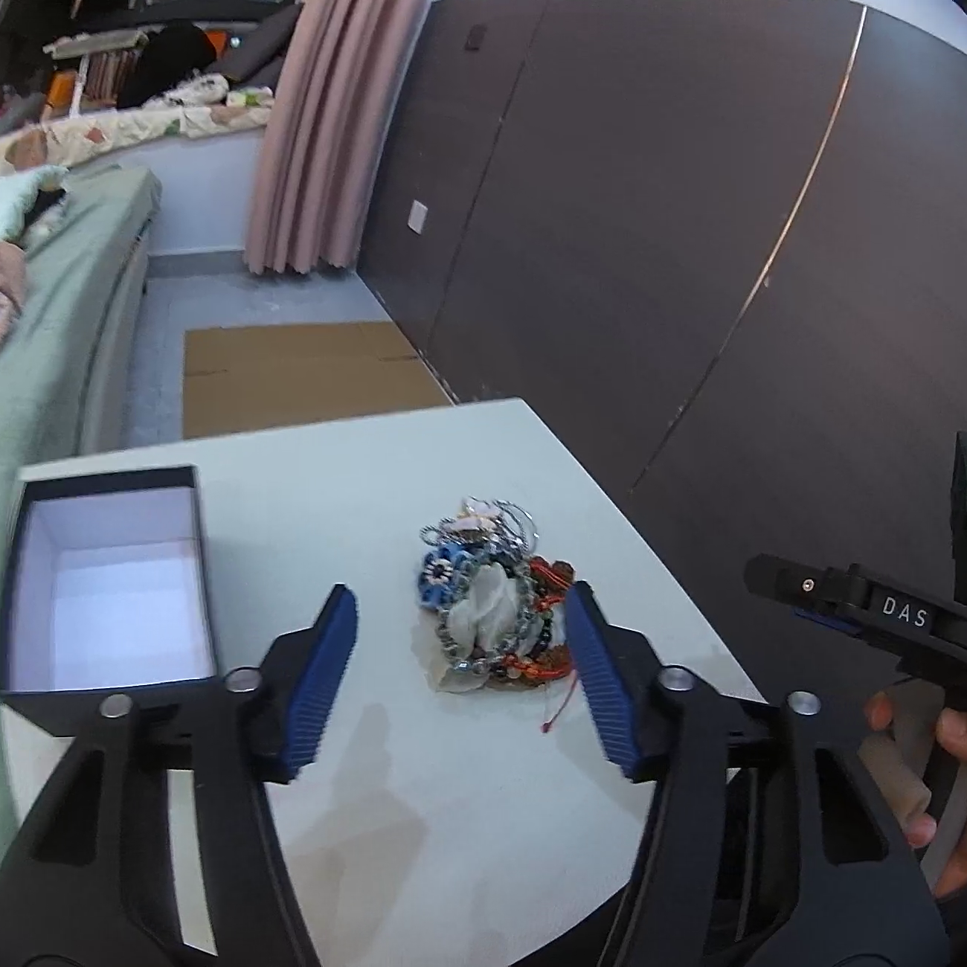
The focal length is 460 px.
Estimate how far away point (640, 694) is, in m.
0.071
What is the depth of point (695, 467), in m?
0.654
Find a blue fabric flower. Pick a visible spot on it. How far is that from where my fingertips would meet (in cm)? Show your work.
Where the fingertips would meet: pixel (457, 596), depth: about 13.1 cm
Blue fabric flower: pixel (434, 585), depth: about 25.3 cm
Ahead = object depth - fingertip depth = 25.3 - 13.1 = 12.2 cm
Right of the fingertips: about -1.3 cm
Down from the fingertips: about 2.6 cm
Total distance = sqrt(ahead^2 + right^2 + down^2) = sqrt(12.2^2 + (-1.3)^2 + 2.6^2) = 12.5 cm
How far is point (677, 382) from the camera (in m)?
0.660
